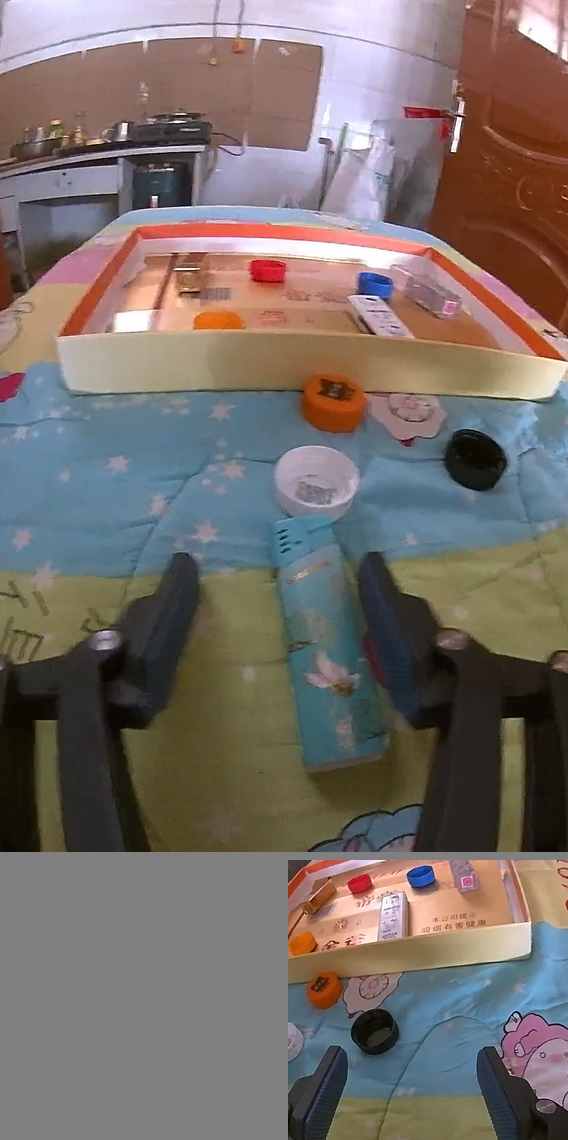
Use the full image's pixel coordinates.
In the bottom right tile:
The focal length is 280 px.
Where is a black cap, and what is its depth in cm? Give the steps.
Position in the image: (375, 1026)
Edge pixels: (355, 1044), (394, 1019)
Apparent size = sqrt((394 - 355)^2 + (1044 - 1019)^2) = 46 px
True size: about 3.1 cm
Distance = focal length * true size / apparent size = 280 * 3.1 / 46 = 18.9 cm
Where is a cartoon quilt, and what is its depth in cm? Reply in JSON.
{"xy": [555, 995], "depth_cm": 16.4}
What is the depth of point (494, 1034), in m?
0.160
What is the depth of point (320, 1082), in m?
0.087
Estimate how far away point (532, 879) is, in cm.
25.8
